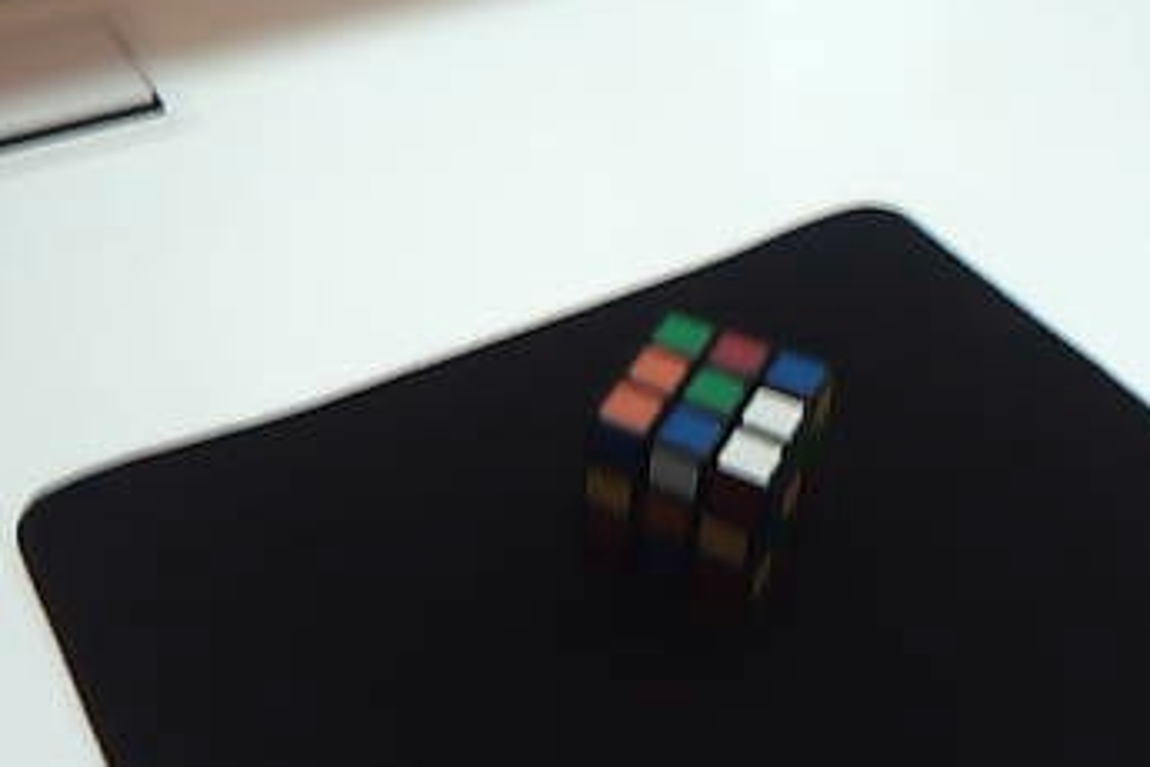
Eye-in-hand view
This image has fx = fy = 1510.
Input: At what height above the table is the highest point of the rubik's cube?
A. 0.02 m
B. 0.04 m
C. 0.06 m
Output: C
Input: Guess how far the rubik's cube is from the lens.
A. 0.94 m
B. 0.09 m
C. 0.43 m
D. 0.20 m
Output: C
